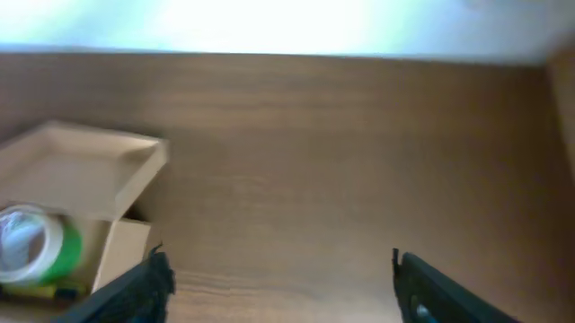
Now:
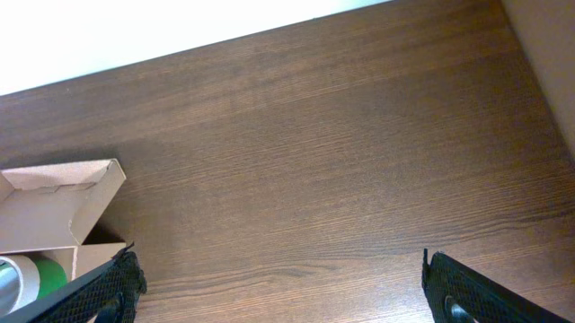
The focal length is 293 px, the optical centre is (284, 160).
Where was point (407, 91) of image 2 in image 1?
[453, 149]
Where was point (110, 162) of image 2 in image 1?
[159, 142]
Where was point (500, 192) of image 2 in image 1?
[521, 267]
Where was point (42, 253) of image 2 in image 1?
[68, 217]
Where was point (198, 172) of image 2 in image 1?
[238, 174]
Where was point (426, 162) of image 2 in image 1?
[457, 221]
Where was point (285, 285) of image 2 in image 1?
[299, 305]
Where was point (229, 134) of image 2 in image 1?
[277, 145]
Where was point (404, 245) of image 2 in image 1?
hidden
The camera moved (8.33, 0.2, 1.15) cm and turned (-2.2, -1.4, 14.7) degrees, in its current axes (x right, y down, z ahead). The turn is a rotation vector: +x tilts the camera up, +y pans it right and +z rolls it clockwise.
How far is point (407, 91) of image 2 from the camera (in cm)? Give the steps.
In image 1: (453, 149)
Lens distortion: small
With the camera's turn undone = (453, 149) rotated by (2.2, 1.4, -14.7) degrees = (454, 93)
Shift in x = 454 - 407 = 47 px
Pixels from centre = 454 - 284 = 170 px
Depth = (focal length * move right - pixels from centre * move ahead) / shift = (293 * 8.33 - 170 * 1.15) / 47 = (2440.69 - 195.5) / 47 = 2245.19 / 47 = 47.8 cm
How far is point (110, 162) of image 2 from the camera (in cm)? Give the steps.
In image 1: (159, 142)
Lens distortion: small
With the camera's turn undone = (159, 142) rotated by (2.2, 1.4, -14.7) degrees = (165, 162)
Shift in x = 165 - 110 = 55 px
Pixels from centre = 165 - 284 = -119 px
Depth = (focal length * move right - pixels from centre * move ahead) / shift = (293 * 8.33 - (-119) * 1.15) / 55 = (2440.69 - (-136.85)) / 55 = 2577.54 / 55 = 46.9 cm
